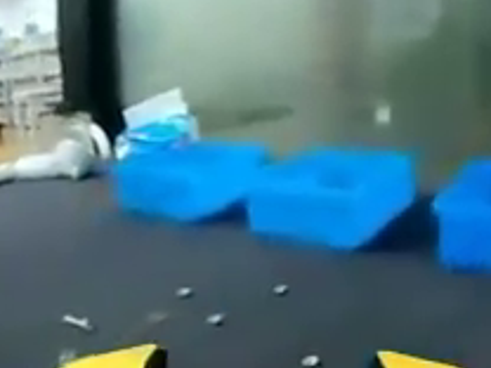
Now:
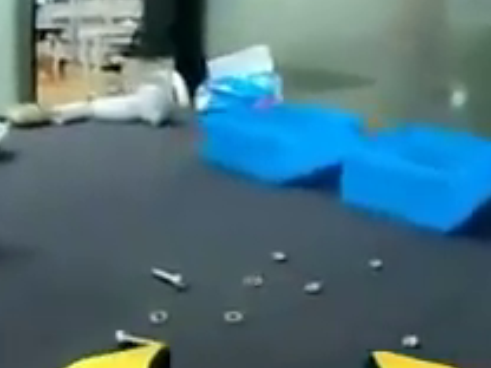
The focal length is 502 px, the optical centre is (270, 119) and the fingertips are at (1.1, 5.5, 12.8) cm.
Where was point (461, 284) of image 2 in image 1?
[367, 299]
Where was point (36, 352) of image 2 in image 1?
out of view
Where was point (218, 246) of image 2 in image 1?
[128, 289]
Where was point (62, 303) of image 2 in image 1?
out of view
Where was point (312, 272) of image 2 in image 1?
[216, 304]
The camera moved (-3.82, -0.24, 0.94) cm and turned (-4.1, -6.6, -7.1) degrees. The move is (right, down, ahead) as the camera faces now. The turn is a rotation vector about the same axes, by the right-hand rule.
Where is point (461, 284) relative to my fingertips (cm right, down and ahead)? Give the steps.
Same point in image 1: (367, 299)
Lens distortion: too large to triangulate
Estimated depth ≈ 30.6 cm
Right of the camera ≈ 12.8 cm
Down from the camera ≈ 11.1 cm
Offset = (right, down, depth) - fingertips = (12.8, 11.1, 30.6) - (1.1, 5.5, 12.8) = (11.7, 5.6, 17.8) cm
Would closing now pinch that exact spot? no
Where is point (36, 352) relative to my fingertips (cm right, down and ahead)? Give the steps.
Same point in image 1: out of view, so can't triangulate
Estimated depth ≈ 21.1 cm
Right of the camera ≈ -11.7 cm
Down from the camera ≈ 11.7 cm
Offset = (right, down, depth) - fingertips = (-11.7, 11.7, 21.1) - (1.1, 5.5, 12.8) = (-12.8, 6.2, 8.3) cm
Would closing now pinch that exact spot? no
